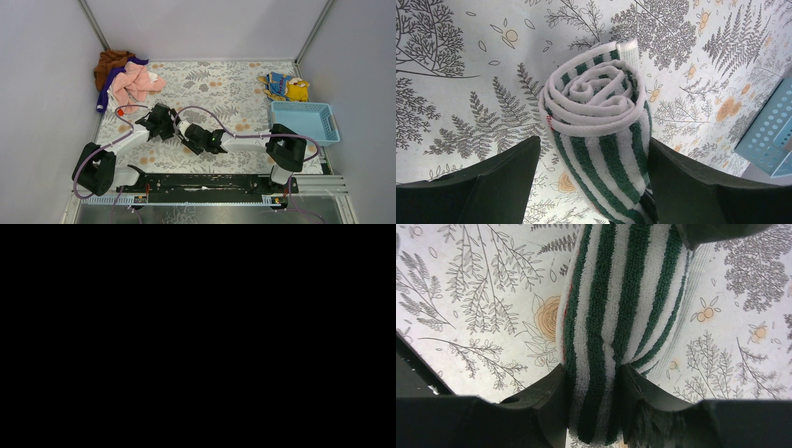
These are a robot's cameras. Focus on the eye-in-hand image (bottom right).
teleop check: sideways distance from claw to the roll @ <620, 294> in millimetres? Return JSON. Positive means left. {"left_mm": -14}
